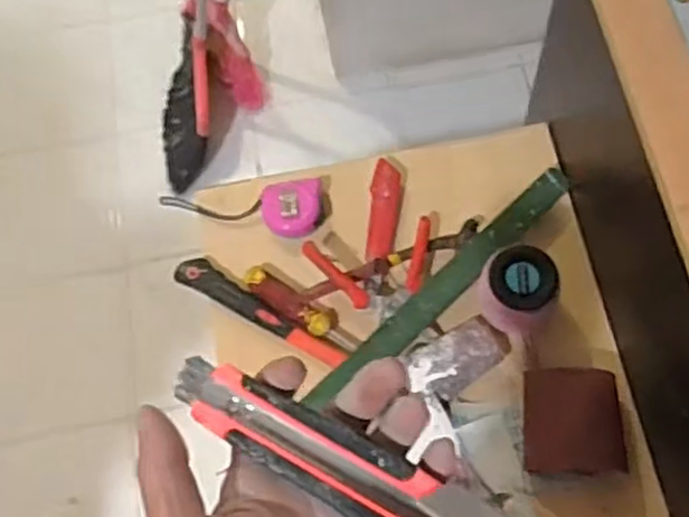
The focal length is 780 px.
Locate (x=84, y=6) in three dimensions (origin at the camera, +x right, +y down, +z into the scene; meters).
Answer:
(-0.580, -0.570, 1.874)

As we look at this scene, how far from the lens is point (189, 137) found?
5.530ft

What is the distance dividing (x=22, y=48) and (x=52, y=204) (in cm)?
42.1

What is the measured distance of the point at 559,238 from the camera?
88.9 centimetres

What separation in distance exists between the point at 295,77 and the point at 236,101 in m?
0.15

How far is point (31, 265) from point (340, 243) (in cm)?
89.1

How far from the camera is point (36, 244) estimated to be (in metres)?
1.60

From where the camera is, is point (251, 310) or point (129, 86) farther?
point (129, 86)

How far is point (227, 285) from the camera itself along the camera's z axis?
882mm

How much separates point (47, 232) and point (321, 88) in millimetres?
625

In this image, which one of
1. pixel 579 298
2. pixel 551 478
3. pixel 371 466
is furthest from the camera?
pixel 579 298

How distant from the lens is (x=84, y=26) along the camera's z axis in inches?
72.85

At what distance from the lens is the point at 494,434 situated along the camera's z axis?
807 millimetres

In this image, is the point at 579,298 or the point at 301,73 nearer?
the point at 579,298

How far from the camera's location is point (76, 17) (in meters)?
1.86

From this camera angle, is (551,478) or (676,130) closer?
(676,130)

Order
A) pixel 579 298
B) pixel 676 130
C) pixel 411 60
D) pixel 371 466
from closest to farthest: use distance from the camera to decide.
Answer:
pixel 371 466 < pixel 676 130 < pixel 579 298 < pixel 411 60

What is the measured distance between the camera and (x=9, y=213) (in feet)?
5.41

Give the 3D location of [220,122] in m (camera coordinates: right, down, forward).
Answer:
(-0.251, -0.281, 1.672)

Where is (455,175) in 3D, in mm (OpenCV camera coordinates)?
(131, -97, 908)

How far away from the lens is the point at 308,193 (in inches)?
35.03

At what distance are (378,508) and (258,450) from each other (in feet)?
0.19

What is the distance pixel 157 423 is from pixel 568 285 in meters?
0.63
